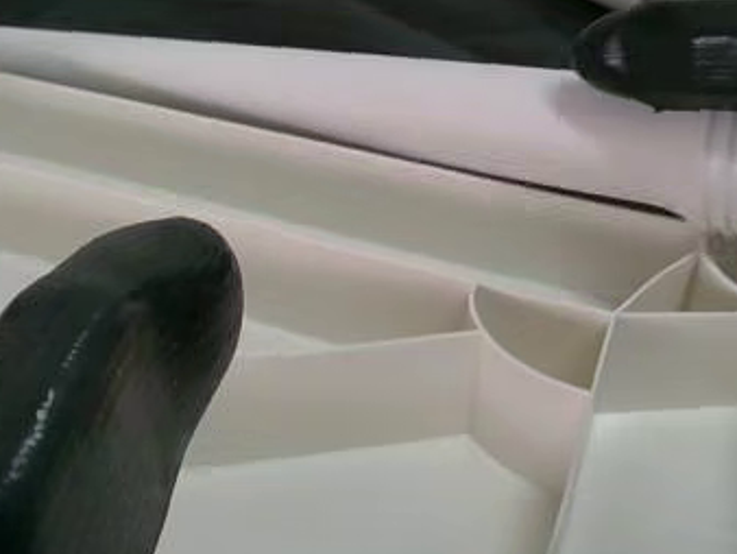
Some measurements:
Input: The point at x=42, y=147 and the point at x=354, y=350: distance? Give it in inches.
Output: Roughly 6.2 in.
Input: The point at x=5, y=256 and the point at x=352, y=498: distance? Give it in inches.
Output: Roughly 5.9 in.
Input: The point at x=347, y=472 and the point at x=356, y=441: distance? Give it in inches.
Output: Roughly 0.4 in.
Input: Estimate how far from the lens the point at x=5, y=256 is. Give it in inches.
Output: Around 11.3 in.
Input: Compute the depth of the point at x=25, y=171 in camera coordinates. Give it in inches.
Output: Estimated at 11.6 in.
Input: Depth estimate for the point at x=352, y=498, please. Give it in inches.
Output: 8.1 in, roughly.
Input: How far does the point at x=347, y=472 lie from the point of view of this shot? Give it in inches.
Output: Roughly 8.4 in from the viewpoint.
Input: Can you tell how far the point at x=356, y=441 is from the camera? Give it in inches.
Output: Depth: 8.7 in.
